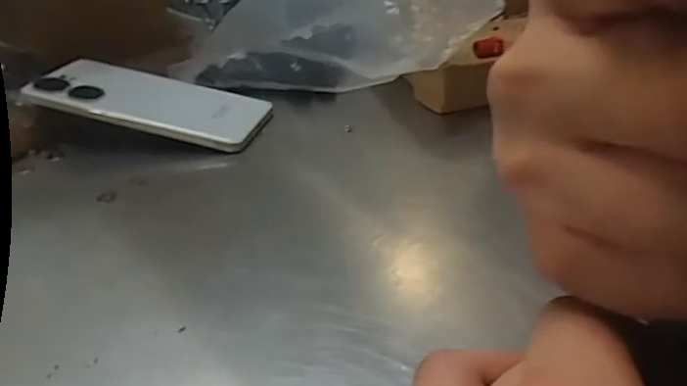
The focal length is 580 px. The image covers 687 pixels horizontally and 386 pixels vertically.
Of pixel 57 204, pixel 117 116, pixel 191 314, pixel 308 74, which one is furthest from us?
pixel 191 314

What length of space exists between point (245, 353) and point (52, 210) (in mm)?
232

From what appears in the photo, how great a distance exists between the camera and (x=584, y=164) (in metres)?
0.119

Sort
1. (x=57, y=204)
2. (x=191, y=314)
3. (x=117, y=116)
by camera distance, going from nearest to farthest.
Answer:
(x=117, y=116), (x=57, y=204), (x=191, y=314)

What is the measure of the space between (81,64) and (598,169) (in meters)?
0.423

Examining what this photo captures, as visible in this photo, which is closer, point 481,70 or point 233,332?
point 481,70

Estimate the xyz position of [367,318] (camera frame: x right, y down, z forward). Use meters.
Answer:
(0.025, 0.130, 0.603)

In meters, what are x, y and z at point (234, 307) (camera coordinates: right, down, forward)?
(-0.111, 0.116, 0.593)

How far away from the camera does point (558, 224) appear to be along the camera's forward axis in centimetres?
12.8

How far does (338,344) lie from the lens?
609 mm

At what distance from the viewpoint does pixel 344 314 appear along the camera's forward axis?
0.604m

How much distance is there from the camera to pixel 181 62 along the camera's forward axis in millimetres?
536

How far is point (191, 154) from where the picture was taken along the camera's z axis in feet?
1.286

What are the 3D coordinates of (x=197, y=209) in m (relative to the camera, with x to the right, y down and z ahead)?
(-0.139, 0.015, 0.554)

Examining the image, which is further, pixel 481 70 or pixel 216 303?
pixel 216 303

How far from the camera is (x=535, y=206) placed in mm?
132

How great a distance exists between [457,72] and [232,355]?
1.209 feet

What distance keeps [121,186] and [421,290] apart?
1.009ft

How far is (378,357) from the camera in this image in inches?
23.88

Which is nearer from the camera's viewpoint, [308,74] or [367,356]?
[308,74]

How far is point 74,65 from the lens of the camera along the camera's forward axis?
0.440 meters

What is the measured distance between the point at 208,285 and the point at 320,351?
135 millimetres

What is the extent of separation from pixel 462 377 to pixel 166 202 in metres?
0.435
